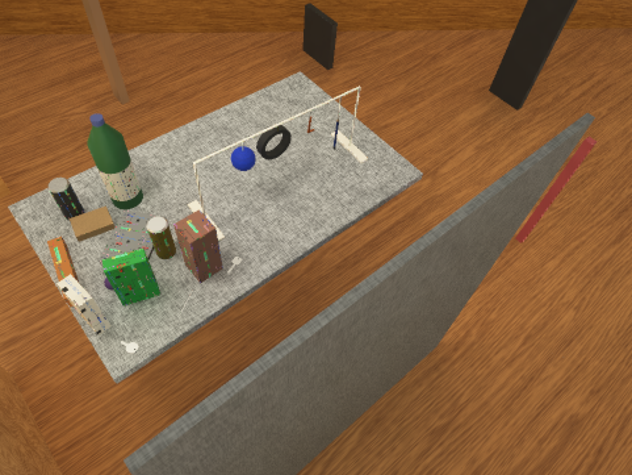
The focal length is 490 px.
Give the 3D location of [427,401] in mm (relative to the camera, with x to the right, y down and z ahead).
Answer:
(453, 665, 2003)

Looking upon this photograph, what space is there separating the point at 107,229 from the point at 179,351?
0.843m

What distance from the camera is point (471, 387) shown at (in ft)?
6.718

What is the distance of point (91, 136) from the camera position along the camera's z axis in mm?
1221

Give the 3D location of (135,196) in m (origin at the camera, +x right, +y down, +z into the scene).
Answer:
(-0.516, -0.118, 1.408)

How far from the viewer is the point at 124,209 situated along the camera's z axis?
1.407 metres

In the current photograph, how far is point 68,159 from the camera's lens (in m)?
2.594

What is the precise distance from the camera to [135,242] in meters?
1.349

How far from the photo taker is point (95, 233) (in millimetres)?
1361

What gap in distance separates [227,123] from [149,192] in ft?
1.223

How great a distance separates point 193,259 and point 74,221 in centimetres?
40.8

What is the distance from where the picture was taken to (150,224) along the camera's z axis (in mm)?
1241

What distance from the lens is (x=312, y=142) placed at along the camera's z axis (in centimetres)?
162.6

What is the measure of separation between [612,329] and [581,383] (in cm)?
34.2

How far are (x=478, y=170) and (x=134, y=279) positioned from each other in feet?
6.972

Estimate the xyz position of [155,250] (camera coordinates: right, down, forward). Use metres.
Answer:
(-0.427, 0.033, 1.313)

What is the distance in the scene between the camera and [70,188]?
1307mm
